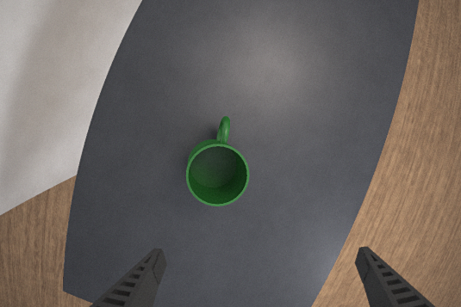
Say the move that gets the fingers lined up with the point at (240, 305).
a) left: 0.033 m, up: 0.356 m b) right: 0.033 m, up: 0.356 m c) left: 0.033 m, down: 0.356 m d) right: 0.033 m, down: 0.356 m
c
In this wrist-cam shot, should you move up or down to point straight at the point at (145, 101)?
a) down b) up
b
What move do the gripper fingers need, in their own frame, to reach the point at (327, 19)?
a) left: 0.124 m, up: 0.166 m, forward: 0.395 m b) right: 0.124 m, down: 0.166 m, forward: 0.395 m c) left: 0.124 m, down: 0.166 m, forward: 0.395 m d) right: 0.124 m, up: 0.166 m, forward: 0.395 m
d
